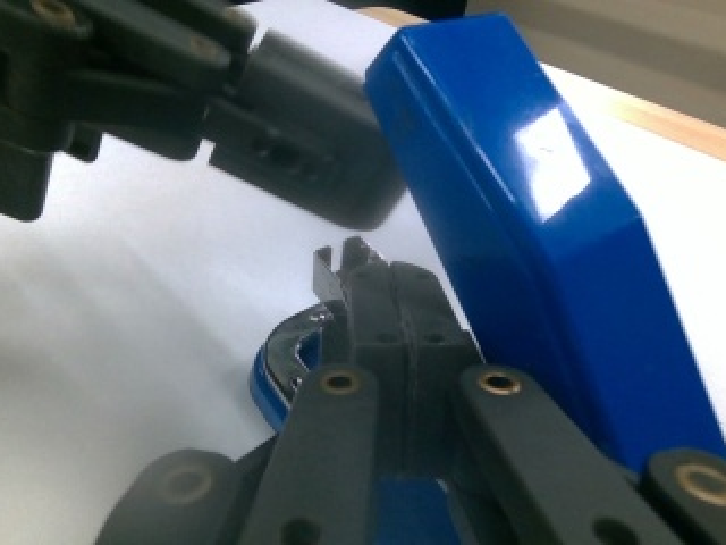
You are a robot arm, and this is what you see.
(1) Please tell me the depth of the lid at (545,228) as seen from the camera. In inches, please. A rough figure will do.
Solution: Around 3 inches.
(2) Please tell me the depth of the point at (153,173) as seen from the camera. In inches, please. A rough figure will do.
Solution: Around 9 inches.
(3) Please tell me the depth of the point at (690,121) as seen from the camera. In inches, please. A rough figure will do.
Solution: Around 13 inches.
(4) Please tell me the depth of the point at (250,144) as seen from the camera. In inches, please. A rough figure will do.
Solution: Around 4 inches.
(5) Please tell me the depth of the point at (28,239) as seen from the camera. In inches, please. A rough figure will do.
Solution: Around 7 inches.
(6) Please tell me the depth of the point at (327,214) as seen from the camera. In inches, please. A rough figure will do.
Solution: Around 4 inches.
